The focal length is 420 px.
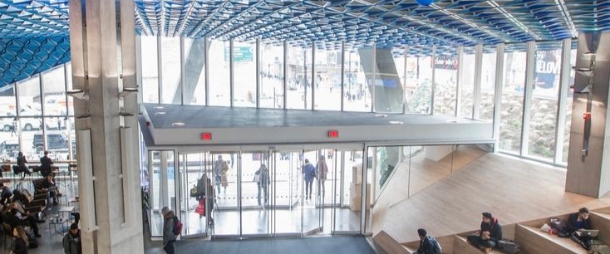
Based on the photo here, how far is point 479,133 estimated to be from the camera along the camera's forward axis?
1546 cm

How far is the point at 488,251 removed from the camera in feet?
35.1

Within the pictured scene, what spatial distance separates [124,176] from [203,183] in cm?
469

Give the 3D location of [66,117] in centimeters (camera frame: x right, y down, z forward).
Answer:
(-1244, -47, 2019)

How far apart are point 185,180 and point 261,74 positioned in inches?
326

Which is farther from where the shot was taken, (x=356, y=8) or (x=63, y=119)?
(x=63, y=119)

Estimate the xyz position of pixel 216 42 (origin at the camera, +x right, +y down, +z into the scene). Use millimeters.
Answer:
(-4206, -3984, 19059)

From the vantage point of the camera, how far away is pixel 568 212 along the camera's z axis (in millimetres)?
11983

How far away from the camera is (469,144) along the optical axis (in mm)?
15437

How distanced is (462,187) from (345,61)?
732 cm

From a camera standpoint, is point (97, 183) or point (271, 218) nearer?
point (97, 183)

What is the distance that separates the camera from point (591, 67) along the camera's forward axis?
491 inches

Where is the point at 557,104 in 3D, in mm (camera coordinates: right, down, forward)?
(7778, -777, 14489)

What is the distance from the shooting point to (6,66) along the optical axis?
57.0 ft

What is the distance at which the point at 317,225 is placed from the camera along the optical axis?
44.3ft

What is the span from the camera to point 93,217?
761 centimetres

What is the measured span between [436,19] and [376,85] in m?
7.60

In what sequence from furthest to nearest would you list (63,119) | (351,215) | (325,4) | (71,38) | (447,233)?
(63,119), (351,215), (447,233), (325,4), (71,38)

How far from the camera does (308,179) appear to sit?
13.5m

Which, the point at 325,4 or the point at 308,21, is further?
the point at 308,21

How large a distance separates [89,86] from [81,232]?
3066mm

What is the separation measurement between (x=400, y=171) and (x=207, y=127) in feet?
26.9

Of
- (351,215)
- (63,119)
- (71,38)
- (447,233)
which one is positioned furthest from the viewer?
(63,119)
